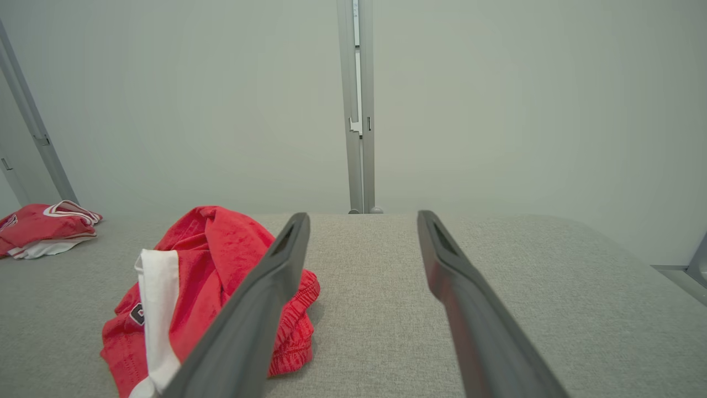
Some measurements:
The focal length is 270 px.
**Question:** What's the depth of the surface at x=83, y=173 in this frame (centimeters)?
**Answer:** 87.0 cm.

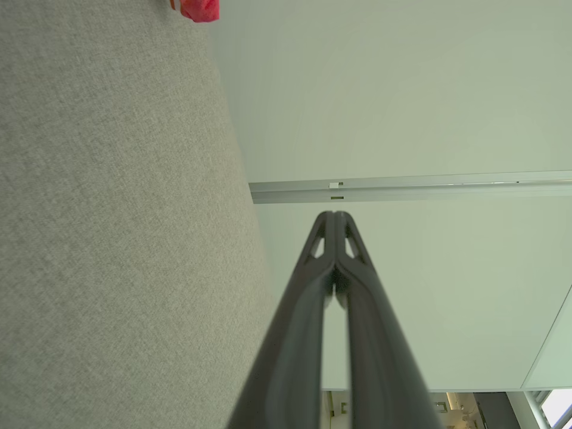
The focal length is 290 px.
**Question:** What's the depth of the surface at x=216, y=288 in this frame (centimeters)?
**Answer:** 31.9 cm.

